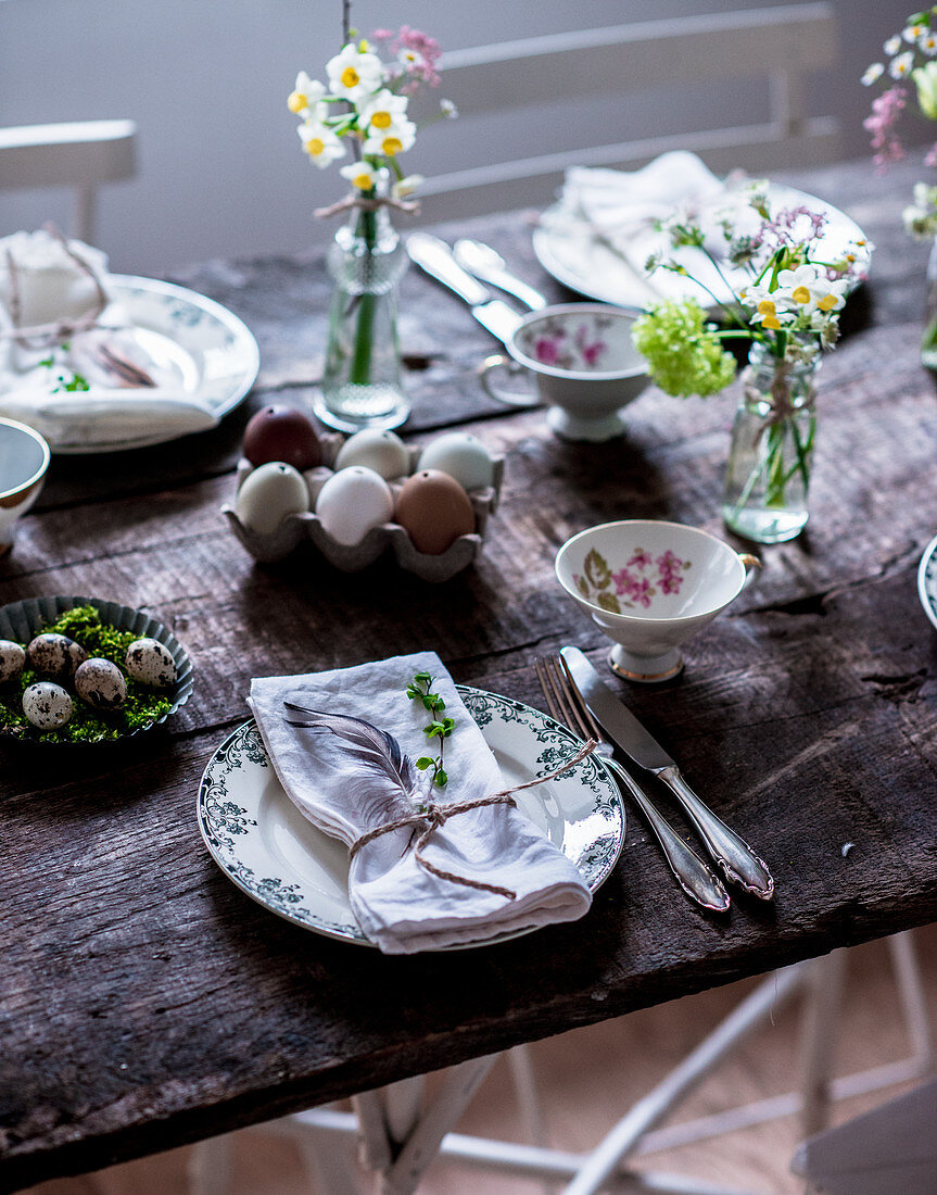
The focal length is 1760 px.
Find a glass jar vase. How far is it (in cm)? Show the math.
Pixel: (363, 323)
Edges: (358, 430), (380, 179)
Apparent size = √((380 − 358)² + (430 − 179)²) = 252 px
Physical size ≈ 16.7 cm
Distance from the camera = focal length × physical size ÷ apparent size = 1760 × 16.7 ÷ 252 = 116.6 cm
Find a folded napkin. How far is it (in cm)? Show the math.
Pixel: (380, 801)
Edges: (285, 677), (523, 928)
Apparent size = √((523 − 285)² + (928 − 677)²) = 346 px
Physical size ≈ 16.8 cm
Distance from the camera = focal length × physical size ÷ apparent size = 1760 × 16.8 ÷ 346 = 85.5 cm
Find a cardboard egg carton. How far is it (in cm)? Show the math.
Pixel: (376, 535)
Edges: (226, 517), (483, 529)
Apparent size = √((483 − 226)² + (529 − 517)²) = 257 px
Physical size ≈ 15.3 cm
Distance from the camera = focal length × physical size ÷ apparent size = 1760 × 15.3 ÷ 257 = 104.8 cm
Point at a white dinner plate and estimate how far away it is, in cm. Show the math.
Pixel: (323, 860)
Edges: (207, 843), (616, 785)
Apparent size = √((616 − 207)² + (843 − 785)²) = 413 px
Physical size ≈ 20.4 cm
Distance from the camera = focal length × physical size ÷ apparent size = 1760 × 20.4 ÷ 413 = 86.9 cm
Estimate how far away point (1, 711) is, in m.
0.916
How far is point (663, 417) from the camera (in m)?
1.247
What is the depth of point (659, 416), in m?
1.248
